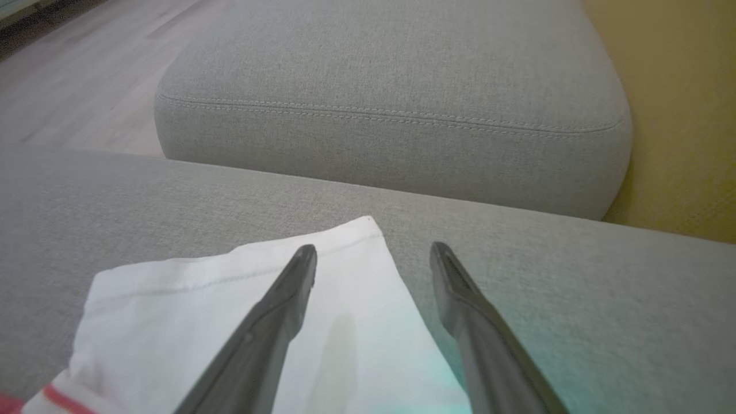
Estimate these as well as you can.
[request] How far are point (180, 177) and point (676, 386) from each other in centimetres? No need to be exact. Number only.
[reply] 28
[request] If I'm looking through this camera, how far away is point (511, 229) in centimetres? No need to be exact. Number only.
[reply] 15
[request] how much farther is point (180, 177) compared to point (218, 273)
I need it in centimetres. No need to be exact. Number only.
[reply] 5
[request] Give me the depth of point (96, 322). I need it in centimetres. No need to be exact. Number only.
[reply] 12
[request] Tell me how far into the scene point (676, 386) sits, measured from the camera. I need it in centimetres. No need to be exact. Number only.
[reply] 10
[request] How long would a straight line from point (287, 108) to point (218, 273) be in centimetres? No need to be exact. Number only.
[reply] 21
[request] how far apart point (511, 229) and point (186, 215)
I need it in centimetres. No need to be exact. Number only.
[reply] 18
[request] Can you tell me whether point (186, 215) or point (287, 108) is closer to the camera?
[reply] point (186, 215)
